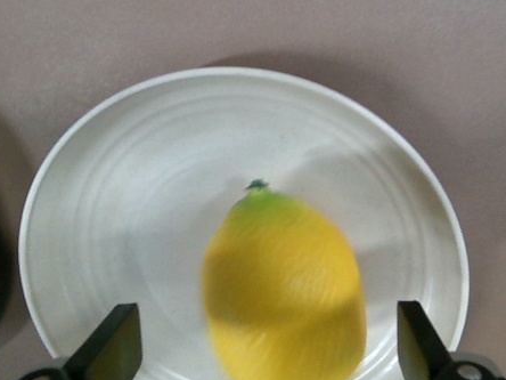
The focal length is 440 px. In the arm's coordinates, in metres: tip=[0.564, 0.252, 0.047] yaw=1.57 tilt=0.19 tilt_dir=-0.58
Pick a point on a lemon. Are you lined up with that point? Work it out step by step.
Lemon: pixel (285, 297)
Spot straight below the gripper: (269, 308)
Offset right in the picture ≈ 0.007 m
Offset up in the picture ≈ 0.011 m
Picture right, in the arm's axes = (cos(yaw), sin(yaw)) = (cos(1.57), sin(1.57)) = (0.001, 1.000)
Picture up, in the arm's axes = (-sin(yaw), cos(yaw)) = (-1.000, 0.001)
Move = offset right × picture right + offset up × picture up = 0.007 × (0.001, 1.000) + 0.011 × (-1.000, 0.001) = (-0.011, 0.007) m
New position = tip + move = (0.564, 0.252) + (-0.011, 0.007) = (0.553, 0.259) m
Length of the move = √((-0.011)² + 0.007²) = 0.013 m
Lined up (within 0.02 m)? 0.013 < 0.02, so yes
